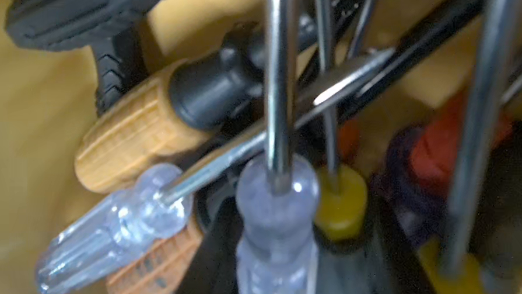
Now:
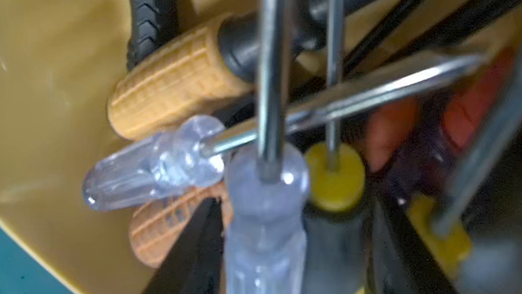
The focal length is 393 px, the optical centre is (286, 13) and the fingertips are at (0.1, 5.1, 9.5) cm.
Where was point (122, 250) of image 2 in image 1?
out of view
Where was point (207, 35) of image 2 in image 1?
[158, 86]
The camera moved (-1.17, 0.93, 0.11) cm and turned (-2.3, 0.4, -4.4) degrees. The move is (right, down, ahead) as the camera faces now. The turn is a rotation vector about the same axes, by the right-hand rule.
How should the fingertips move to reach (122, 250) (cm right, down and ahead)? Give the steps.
Same point in image 1: out of view, so can't triangulate
Depth ≈ 13.2 cm
Right of the camera ≈ -5.5 cm
Down from the camera ≈ 7.4 cm
From the fingertips = (right, down, depth) − fingertips = (-5.5, 7.4, 13.2) − (0.1, 5.1, 9.5) = (-5.6, 2.3, 3.7) cm
If I closed now, would that point be between the fingertips? no
